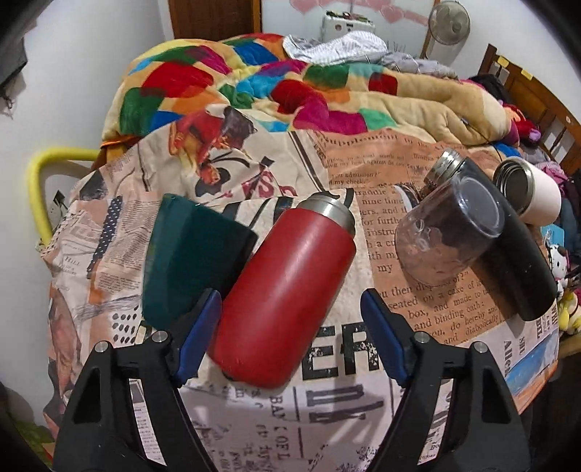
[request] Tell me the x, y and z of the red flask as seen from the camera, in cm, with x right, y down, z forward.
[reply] -0.8, 3.9, 11.1
